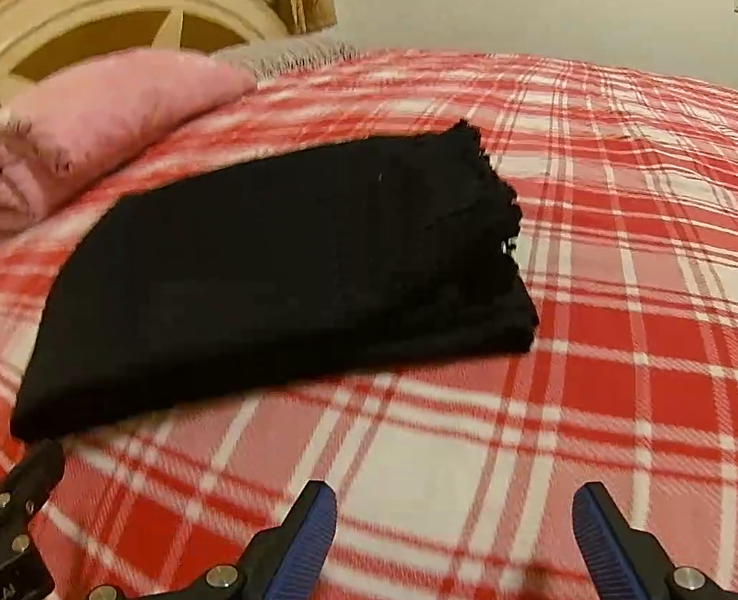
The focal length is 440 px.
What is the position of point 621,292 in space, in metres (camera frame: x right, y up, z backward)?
(0.137, 0.008, -0.214)

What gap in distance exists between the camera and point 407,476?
15.3 cm

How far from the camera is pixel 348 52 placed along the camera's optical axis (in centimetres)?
126.8

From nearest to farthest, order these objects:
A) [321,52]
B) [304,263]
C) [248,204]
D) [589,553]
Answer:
[589,553]
[304,263]
[248,204]
[321,52]

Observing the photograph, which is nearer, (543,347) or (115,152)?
(543,347)

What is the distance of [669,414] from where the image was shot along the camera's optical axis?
0.146 m

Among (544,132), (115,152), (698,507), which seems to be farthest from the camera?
(115,152)

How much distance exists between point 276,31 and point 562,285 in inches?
69.78

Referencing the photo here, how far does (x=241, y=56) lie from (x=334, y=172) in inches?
40.17

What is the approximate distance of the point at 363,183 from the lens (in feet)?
0.837

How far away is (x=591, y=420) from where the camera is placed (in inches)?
6.08

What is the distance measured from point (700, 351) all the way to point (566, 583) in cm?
13.4

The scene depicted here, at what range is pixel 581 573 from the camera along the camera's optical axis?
11.0cm

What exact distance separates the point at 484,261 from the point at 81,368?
206 millimetres

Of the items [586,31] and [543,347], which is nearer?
[543,347]

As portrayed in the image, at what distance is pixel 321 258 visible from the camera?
0.716ft

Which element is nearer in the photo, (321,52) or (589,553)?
(589,553)

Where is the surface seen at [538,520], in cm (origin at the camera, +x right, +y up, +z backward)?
(5.7, -7.5, -12.9)

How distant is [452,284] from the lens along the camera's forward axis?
193 mm

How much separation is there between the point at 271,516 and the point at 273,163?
225mm

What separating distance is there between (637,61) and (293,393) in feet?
7.489

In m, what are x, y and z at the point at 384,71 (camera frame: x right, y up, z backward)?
(0.013, 0.528, -0.915)

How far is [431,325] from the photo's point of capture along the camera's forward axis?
0.193 metres
